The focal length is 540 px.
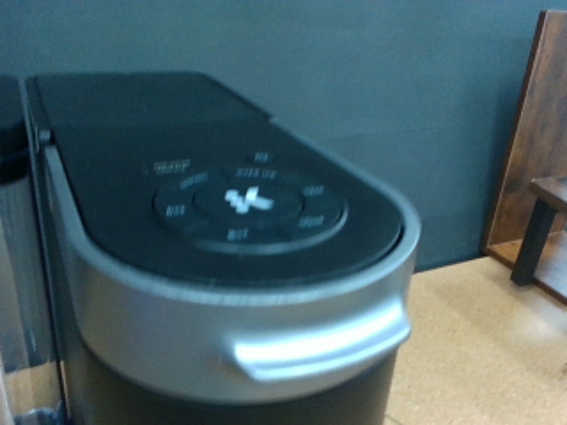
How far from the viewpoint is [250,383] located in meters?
0.149

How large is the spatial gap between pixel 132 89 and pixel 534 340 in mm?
540

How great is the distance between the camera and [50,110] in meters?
0.279

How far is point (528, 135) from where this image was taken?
0.778m

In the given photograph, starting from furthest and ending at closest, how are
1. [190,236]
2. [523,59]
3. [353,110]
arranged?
[523,59] → [353,110] → [190,236]

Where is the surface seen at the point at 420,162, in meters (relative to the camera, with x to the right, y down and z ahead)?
(0.177, -0.069, 0.748)

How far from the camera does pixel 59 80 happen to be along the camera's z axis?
34.0cm

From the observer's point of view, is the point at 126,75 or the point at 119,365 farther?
the point at 126,75

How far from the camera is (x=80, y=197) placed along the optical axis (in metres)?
0.187

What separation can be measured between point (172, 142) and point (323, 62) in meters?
0.412

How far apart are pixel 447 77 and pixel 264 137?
53.4 cm

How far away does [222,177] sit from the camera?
20.8 centimetres

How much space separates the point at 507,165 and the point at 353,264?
703 millimetres

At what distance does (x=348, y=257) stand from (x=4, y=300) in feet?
0.685

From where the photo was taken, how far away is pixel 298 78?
2.013ft

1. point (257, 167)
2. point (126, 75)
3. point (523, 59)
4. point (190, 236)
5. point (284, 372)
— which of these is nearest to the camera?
point (284, 372)

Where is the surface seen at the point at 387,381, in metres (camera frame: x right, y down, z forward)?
(0.032, 0.058, 0.187)

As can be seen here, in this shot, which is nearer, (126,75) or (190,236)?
(190,236)

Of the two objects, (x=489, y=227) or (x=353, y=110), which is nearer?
(x=353, y=110)

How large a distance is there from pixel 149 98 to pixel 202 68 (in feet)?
0.855

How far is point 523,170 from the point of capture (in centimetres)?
80.3

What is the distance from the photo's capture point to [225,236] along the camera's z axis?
0.166 m

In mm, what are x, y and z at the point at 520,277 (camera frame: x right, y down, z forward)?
(310, 89, 743)
